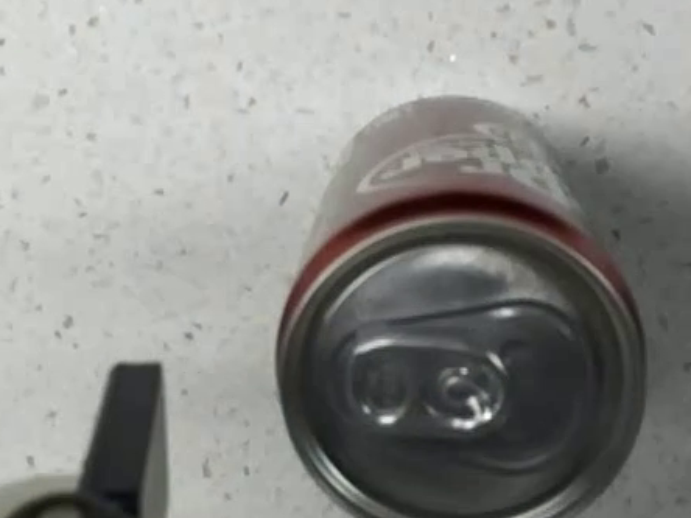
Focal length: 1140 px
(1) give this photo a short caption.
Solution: an unopened soda can on a speckled white surface, seen from above.
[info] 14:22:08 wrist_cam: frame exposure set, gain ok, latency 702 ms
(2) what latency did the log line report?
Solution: 702 ms
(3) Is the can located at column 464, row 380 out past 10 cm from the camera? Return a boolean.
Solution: true
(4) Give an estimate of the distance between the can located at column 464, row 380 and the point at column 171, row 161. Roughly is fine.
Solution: 12 cm
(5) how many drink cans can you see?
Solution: there's just one.
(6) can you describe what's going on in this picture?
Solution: a dark red drink can with white lettering is seen from above on a pale speckled surface, with its silver top facing the camera. a dark, blurry part pokes in at the bottom left, probably the gripper. the image is a bit soft and there's a shadow on the right.
